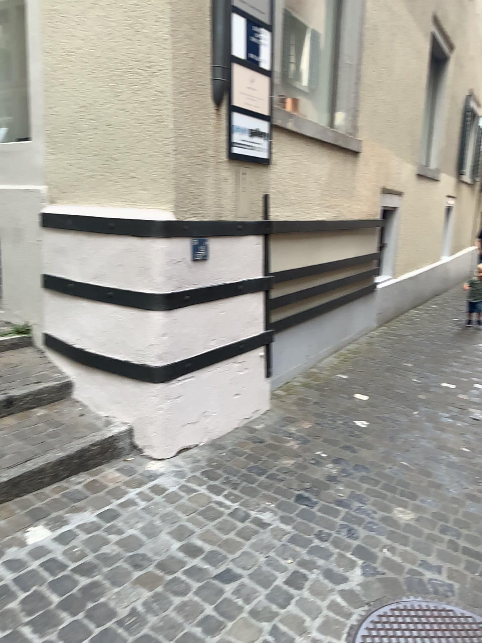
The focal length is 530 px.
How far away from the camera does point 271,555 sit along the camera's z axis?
82.8 inches

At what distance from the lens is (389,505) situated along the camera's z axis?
2545 mm

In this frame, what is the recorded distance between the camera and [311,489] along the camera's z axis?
8.52 feet

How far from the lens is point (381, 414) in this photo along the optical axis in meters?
3.70

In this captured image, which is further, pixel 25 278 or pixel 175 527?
pixel 25 278

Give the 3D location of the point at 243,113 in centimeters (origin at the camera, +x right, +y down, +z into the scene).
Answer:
(2, -113, 299)

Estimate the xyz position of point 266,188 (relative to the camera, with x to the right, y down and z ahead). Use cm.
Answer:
(17, -81, 342)

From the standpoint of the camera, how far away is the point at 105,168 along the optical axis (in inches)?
111

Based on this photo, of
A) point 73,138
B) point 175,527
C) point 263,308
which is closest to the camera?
point 175,527

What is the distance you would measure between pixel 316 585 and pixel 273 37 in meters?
2.94

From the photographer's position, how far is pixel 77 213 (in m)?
2.88

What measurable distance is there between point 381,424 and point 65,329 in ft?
6.86

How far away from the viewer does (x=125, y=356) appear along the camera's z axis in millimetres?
2699

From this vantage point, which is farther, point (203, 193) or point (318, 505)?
point (203, 193)

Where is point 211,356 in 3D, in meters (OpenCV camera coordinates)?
(-0.16, 0.23, 2.96)

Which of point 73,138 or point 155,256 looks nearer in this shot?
point 155,256

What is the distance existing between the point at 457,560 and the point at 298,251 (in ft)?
8.35

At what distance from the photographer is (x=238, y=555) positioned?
208 centimetres

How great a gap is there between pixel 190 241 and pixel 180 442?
1.05 m

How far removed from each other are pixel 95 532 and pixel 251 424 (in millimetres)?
1372

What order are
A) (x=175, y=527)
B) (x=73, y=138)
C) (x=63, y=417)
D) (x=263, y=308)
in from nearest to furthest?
(x=175, y=527) → (x=63, y=417) → (x=73, y=138) → (x=263, y=308)

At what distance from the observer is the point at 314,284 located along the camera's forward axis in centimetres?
457

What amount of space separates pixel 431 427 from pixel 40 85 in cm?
325
